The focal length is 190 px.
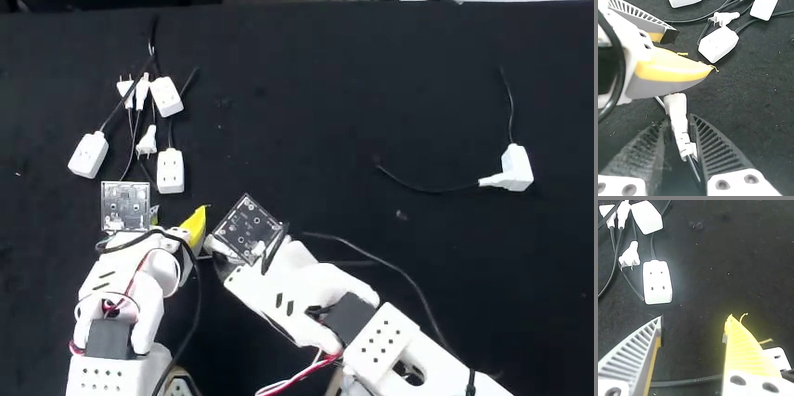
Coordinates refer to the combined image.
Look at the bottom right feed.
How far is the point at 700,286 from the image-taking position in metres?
0.23

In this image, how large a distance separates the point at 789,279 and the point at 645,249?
0.19m

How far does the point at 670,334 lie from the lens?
0.633 ft

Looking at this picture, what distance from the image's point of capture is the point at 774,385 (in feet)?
0.24

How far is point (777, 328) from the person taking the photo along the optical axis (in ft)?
0.70

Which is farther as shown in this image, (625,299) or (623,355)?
(625,299)

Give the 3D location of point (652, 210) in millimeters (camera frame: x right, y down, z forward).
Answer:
(-59, -120, 251)

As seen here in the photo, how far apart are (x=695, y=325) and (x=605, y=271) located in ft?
0.42

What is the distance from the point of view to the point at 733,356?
90mm

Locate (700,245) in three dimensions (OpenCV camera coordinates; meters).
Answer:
(0.006, -0.073, 0.262)

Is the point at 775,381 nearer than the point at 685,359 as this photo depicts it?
Yes

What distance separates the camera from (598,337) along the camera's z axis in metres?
0.18

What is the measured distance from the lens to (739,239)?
27.9 centimetres

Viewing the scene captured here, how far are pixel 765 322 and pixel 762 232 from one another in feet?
0.49

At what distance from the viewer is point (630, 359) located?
0.277ft

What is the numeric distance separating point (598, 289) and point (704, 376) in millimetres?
148

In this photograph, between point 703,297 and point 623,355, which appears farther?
point 703,297
